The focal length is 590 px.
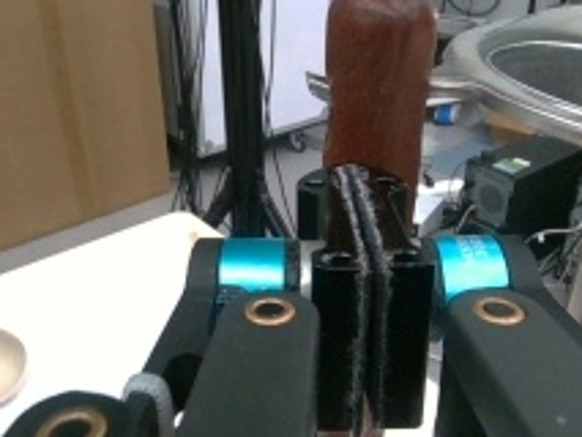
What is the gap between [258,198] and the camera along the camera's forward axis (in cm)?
167.2

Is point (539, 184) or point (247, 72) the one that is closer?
point (247, 72)

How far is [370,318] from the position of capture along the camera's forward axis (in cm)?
8.5

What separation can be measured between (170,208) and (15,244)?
0.566 meters

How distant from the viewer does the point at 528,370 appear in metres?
0.063

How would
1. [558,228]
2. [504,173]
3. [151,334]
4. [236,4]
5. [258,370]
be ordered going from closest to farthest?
[258,370] → [151,334] → [236,4] → [504,173] → [558,228]

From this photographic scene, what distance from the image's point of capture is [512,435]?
2.30 inches

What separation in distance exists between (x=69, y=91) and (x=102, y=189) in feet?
1.275

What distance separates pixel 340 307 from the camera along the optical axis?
0.084 metres

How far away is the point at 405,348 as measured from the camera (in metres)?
0.085

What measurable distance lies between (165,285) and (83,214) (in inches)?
61.67

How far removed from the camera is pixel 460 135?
291.6cm

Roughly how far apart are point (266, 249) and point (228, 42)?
4.852 ft

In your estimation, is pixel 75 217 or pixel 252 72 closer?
pixel 252 72

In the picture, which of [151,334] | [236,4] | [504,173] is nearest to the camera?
[151,334]

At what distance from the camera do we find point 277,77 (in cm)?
261.4

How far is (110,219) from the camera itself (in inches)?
86.80

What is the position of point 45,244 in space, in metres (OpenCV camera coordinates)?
(-0.850, 0.089, 2.042)

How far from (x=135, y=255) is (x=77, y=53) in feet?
4.595

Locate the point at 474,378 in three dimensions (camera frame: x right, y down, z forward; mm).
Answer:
(20, 18, 67)

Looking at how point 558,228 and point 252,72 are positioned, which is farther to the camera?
point 558,228

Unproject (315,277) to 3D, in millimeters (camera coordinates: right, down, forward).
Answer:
(3, 8, 83)

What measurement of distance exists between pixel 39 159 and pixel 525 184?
1538mm
